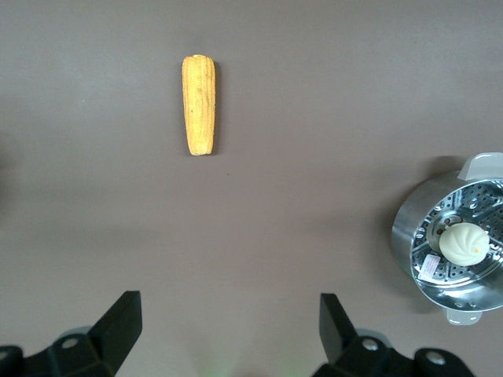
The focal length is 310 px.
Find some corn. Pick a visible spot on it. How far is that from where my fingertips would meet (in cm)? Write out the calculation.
Where the fingertips would meet: at (233, 300), depth ≈ 16.4 cm
Corn: at (198, 104), depth ≈ 47.6 cm
Ahead = object depth - fingertip depth = 47.6 - 16.4 = 31.2 cm
Right of the fingertips ≈ -7.5 cm
Down from the fingertips ≈ -19.3 cm
Total distance = sqrt(ahead^2 + right^2 + down^2) = sqrt(31.2^2 + (-7.5)^2 + (-19.3)^2) = 37.4 cm
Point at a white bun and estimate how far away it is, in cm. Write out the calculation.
Location: (464, 243)
Opposite edges: (464, 222), (464, 265)
Size in the image = 265 - 222 = 43 px
Actual size ≈ 7.7 cm
Distance from the camera = focal length * actual size / size in the image = 310 * 7.7 / 43 = 55.5 cm
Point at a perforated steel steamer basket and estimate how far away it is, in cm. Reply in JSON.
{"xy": [409, 236], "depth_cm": 50.5}
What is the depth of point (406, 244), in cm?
51.2
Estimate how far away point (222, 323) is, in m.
0.627
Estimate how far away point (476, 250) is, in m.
0.525
